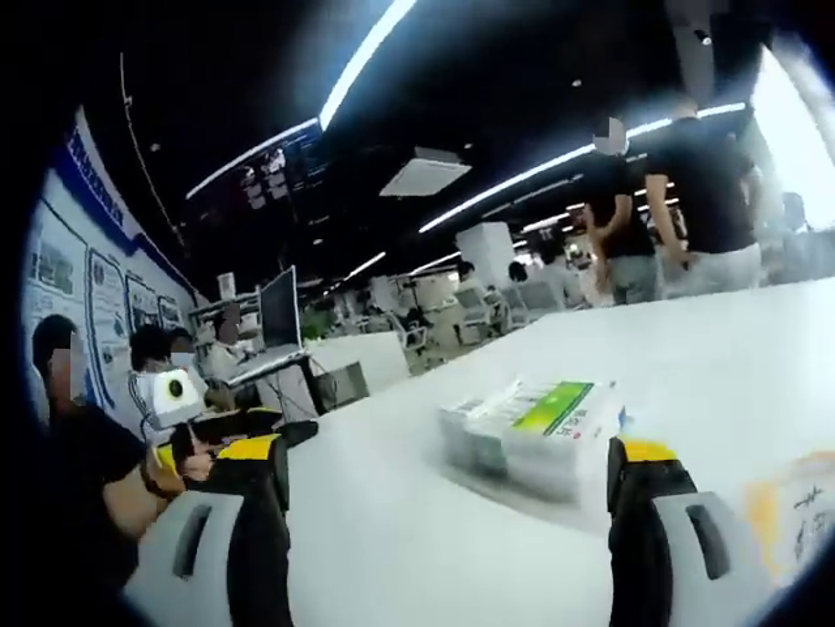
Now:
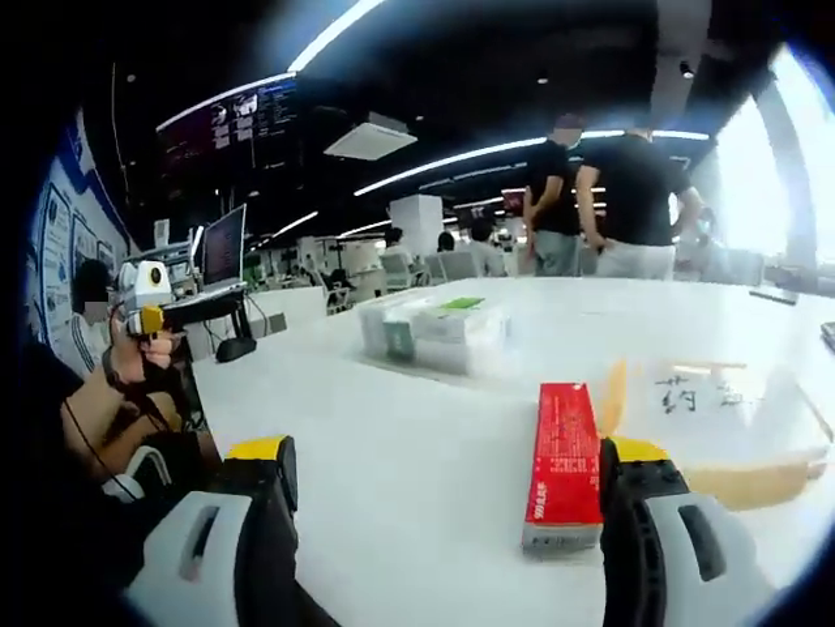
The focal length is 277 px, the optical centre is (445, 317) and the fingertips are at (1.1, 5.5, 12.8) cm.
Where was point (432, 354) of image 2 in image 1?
[530, 476]
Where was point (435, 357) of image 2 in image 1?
[533, 479]
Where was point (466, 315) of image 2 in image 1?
[571, 430]
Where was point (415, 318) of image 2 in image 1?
[507, 432]
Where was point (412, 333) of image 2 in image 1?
[505, 450]
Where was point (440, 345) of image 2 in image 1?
[540, 467]
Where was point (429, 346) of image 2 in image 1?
[527, 467]
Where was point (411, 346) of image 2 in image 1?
[503, 461]
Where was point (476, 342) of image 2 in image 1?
[586, 468]
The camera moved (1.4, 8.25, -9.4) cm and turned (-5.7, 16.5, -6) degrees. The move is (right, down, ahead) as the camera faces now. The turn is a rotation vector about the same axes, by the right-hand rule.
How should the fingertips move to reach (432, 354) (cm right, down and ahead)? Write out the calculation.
Match in image 1: (530, 476)
Lens distortion: too large to triangulate
Depth by eye: about 33.3 cm
Right of the camera = (x - centre x) * depth / focal length = (432 - 445) * 33.3 / 277 = -1.6 cm
Down from the camera = (y - centre y) * depth / focal length = (354 - 317) * 33.3 / 277 = 4.4 cm
Offset = (right, down, depth) - fingertips = (-1.6, 4.4, 33.3) - (1.1, 5.5, 12.8) = (-2.7, -1.1, 20.5) cm
Would closing now pinch that exact spot? no
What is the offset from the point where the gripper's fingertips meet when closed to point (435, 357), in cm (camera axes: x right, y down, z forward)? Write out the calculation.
Match in image 1: (533, 479)
Lens distortion: too large to triangulate
Depth by eye: about 33.2 cm
Right of the camera = (x - centre x) * depth / focal length = (435 - 445) * 33.2 / 277 = -1.2 cm
Down from the camera = (y - centre y) * depth / focal length = (357 - 317) * 33.2 / 277 = 4.8 cm
Offset = (right, down, depth) - fingertips = (-1.2, 4.8, 33.2) - (1.1, 5.5, 12.8) = (-2.3, -0.7, 20.4) cm
Would closing now pinch that exact spot? no
